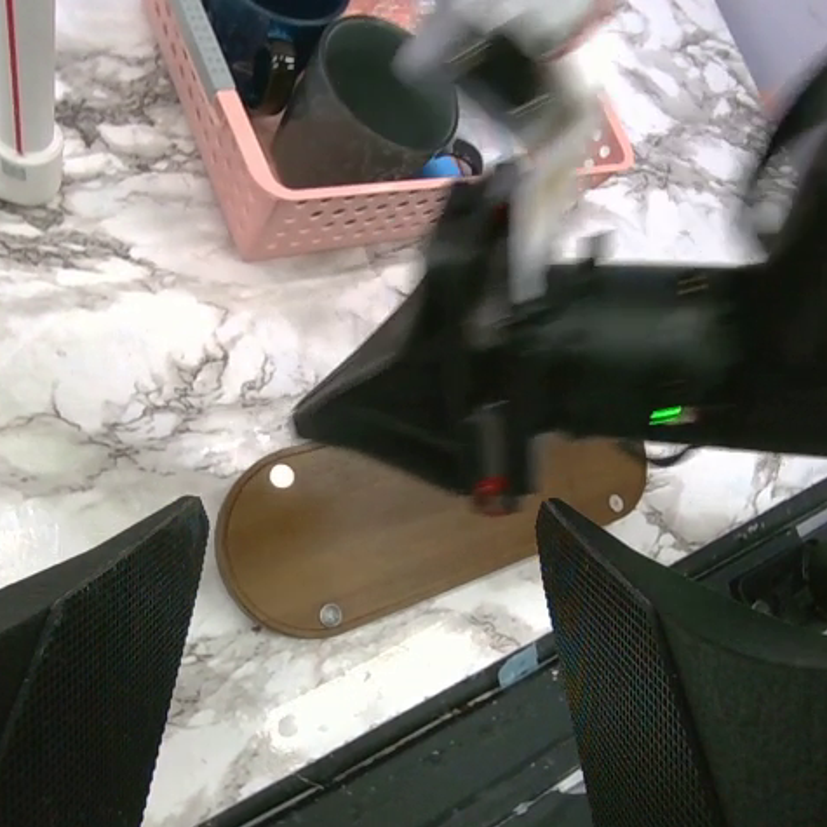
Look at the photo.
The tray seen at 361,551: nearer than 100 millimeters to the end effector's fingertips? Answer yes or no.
no
